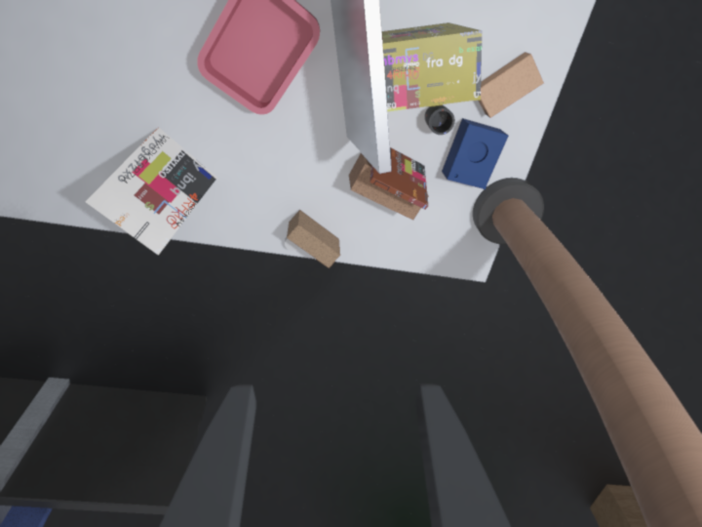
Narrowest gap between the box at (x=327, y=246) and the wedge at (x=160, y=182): 0.105 m
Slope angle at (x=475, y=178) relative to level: 0 degrees
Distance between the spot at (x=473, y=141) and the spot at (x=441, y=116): 0.050 m
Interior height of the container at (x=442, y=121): 0.027 m
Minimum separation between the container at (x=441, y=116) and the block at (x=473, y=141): 0.016 m
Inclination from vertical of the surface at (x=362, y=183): 89 degrees
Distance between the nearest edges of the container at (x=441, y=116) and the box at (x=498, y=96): 0.035 m
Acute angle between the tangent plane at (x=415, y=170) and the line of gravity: 15 degrees
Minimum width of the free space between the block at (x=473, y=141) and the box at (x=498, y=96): 0.011 m
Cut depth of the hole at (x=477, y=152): 0.005 m
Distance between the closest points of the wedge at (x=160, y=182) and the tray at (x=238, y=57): 0.092 m
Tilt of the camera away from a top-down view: 31 degrees
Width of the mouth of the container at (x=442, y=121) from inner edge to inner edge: 0.025 m
